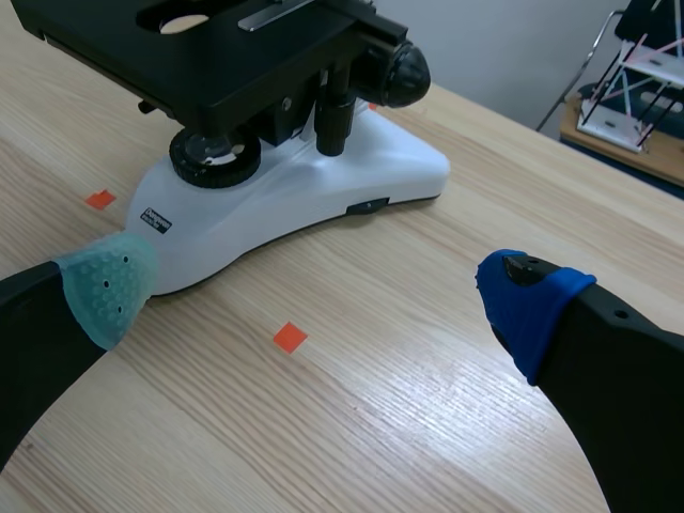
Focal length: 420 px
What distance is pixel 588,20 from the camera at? 44.9 inches
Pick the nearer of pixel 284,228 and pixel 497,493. pixel 497,493
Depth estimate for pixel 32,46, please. 19.0 inches
